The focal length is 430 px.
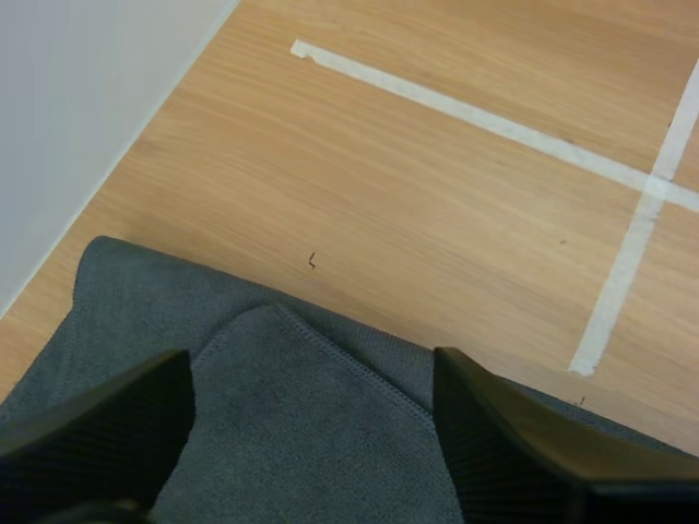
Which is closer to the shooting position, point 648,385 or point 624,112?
point 648,385

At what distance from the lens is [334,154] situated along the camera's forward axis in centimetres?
26.5

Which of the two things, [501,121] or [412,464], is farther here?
[501,121]

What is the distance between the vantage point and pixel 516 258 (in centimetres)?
23.8

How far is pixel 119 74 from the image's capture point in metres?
0.249

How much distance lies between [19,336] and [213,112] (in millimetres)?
178

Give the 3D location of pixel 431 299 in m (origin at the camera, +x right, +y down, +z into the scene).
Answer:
(0.042, 0.024, 0.235)

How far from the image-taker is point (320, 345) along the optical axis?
22.4 cm

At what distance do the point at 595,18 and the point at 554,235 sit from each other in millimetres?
159

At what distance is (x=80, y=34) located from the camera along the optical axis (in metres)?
0.218

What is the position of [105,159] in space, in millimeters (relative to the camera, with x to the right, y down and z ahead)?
(-158, -61, 268)

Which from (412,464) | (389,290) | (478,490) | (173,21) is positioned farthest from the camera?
(173,21)

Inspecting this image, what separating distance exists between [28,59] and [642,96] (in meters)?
0.338

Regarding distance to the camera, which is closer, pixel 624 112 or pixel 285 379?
pixel 285 379

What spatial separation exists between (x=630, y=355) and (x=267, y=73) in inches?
10.82

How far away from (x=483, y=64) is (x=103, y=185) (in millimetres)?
257

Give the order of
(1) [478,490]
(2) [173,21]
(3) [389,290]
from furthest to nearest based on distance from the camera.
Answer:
(2) [173,21], (3) [389,290], (1) [478,490]

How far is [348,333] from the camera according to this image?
227 millimetres

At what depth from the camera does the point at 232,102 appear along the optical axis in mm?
281

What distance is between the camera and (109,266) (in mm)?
232

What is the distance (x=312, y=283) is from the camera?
24.3cm

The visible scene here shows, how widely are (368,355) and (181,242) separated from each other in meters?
0.130

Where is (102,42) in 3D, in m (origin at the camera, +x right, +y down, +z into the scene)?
(-0.138, -0.117, 0.230)
